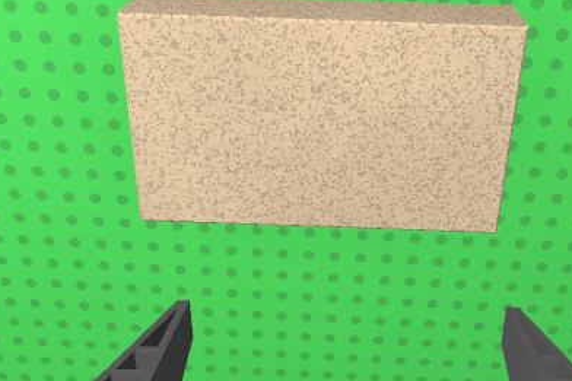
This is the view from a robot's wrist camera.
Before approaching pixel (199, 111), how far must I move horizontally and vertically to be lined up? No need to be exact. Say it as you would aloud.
left: two inches, up: zero inches
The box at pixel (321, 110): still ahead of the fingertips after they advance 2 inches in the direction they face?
yes
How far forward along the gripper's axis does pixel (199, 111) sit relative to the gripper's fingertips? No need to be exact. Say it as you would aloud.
four inches
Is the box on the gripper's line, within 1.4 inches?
yes
